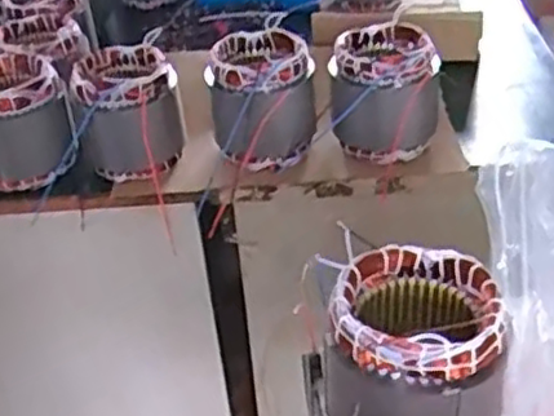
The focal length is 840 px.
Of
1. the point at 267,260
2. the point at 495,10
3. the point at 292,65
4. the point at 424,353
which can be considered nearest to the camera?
the point at 424,353

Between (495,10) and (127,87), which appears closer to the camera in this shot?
(127,87)

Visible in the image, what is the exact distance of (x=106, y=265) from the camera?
139.0 centimetres

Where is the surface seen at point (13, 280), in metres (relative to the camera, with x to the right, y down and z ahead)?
(-0.446, 0.124, 1.415)

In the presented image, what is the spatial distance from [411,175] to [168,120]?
383mm

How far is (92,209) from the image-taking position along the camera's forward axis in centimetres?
131.3

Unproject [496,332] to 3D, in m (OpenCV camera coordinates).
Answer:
(0.177, 0.101, 0.677)

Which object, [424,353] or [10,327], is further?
[10,327]

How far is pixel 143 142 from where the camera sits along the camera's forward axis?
1295mm

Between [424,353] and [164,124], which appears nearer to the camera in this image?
[424,353]

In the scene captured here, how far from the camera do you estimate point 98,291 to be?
56.21 inches

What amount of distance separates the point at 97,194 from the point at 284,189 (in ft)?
0.973

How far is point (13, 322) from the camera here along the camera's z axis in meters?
1.487

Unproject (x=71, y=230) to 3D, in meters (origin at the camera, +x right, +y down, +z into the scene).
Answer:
(-0.328, 0.036, 1.335)

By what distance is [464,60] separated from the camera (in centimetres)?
154.6

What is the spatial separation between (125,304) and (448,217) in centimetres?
57.3

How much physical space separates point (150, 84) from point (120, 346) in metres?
0.537

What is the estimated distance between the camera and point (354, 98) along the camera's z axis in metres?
1.213

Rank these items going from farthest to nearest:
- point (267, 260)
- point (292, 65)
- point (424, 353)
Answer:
point (267, 260), point (292, 65), point (424, 353)

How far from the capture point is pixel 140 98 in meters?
1.225

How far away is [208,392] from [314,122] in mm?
585

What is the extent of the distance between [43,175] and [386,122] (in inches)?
20.96

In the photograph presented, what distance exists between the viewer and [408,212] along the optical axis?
4.220ft
